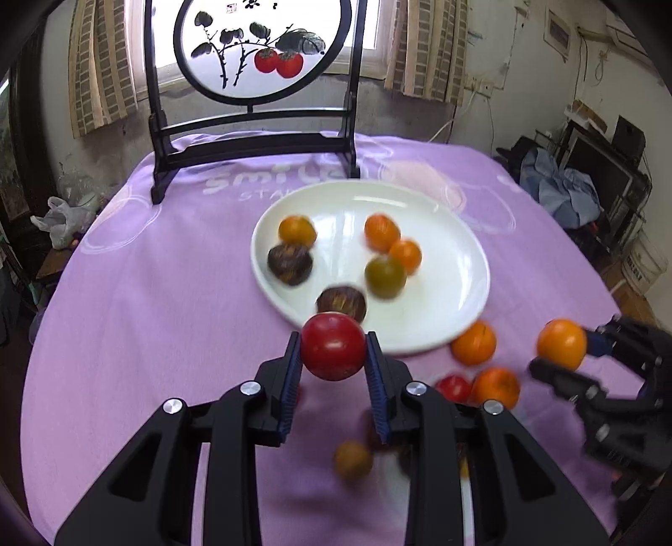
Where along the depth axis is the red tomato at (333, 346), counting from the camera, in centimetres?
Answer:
The red tomato at (333, 346) sits about 10.4 centimetres away.
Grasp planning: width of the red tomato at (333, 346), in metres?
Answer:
Probably around 0.028 metres.
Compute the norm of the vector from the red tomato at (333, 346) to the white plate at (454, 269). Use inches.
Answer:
They're about 8.9 inches apart.
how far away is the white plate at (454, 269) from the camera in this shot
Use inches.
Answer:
Approximately 10.9 inches.
